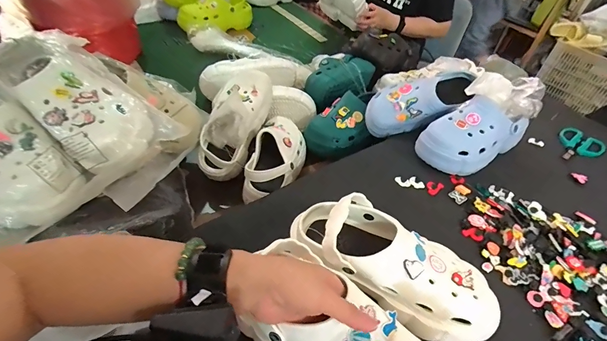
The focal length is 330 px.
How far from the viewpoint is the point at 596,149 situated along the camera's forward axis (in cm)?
72.2

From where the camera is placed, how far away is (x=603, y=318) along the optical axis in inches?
17.80

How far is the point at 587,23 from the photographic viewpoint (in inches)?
78.63

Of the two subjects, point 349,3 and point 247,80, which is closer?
point 247,80

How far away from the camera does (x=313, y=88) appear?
81.5 centimetres

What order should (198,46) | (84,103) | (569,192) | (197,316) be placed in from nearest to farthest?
(197,316), (84,103), (569,192), (198,46)

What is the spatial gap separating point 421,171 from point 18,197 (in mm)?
626

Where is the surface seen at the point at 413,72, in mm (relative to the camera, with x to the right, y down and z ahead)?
(320, -285, 954)

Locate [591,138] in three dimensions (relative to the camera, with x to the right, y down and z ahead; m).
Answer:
(0.647, -0.071, 0.737)

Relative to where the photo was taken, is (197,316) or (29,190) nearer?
(197,316)

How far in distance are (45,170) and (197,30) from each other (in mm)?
733

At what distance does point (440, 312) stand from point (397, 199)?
23.4cm

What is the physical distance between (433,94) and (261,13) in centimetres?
81.2

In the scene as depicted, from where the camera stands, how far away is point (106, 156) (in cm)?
46.1

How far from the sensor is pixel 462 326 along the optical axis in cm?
38.0

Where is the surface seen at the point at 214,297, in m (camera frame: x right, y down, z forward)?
(-0.080, 0.114, 0.296)

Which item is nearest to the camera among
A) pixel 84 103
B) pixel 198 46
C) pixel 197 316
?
pixel 197 316

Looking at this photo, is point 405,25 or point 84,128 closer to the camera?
point 84,128

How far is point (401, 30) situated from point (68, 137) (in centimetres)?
115.2

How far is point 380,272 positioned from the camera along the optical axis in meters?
0.39

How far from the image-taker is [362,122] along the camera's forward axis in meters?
0.77

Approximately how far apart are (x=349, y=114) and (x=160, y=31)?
2.313ft

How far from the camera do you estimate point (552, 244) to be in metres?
0.52
